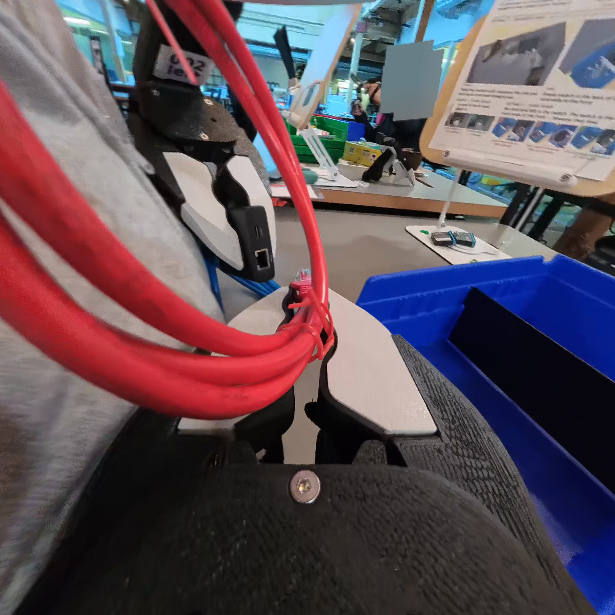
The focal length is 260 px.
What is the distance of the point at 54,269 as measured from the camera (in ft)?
0.304

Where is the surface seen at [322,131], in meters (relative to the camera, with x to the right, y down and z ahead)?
(0.058, -0.666, 0.979)

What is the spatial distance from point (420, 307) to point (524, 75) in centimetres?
48.1

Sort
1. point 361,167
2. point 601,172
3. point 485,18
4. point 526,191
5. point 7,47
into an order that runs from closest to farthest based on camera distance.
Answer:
point 7,47 < point 601,172 < point 485,18 < point 526,191 < point 361,167

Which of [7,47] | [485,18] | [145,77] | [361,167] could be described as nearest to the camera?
[7,47]

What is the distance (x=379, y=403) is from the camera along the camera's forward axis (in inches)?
2.76

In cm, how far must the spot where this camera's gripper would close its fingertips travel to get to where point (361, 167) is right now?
99.3

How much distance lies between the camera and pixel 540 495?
0.634 ft

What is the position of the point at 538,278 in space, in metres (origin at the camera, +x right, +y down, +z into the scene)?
(0.287, -0.036, 0.320)

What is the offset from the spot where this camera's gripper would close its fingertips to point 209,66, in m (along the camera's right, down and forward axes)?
(-0.070, -0.168, 0.043)

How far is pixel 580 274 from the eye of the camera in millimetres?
297

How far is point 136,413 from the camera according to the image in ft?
0.225

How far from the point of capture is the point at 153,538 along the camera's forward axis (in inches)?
1.70

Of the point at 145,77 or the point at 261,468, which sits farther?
the point at 145,77

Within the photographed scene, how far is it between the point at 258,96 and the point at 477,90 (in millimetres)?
599

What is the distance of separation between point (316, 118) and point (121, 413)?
4.119 ft

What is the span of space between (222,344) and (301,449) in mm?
180

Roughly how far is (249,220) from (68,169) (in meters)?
0.092

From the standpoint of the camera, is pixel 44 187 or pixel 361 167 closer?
pixel 44 187

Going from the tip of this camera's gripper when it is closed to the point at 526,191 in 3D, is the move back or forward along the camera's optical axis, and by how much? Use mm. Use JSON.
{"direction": "forward", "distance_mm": 556}

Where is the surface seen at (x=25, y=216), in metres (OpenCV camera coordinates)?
(-0.038, -0.012, 0.034)

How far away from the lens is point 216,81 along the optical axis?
3583mm

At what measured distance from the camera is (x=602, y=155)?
1.253 ft

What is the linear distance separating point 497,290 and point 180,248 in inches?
13.08

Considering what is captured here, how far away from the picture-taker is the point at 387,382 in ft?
0.250

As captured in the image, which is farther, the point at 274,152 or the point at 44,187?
the point at 274,152

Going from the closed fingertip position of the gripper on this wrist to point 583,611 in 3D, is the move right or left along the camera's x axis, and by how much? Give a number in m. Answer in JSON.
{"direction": "right", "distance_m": 0.043}
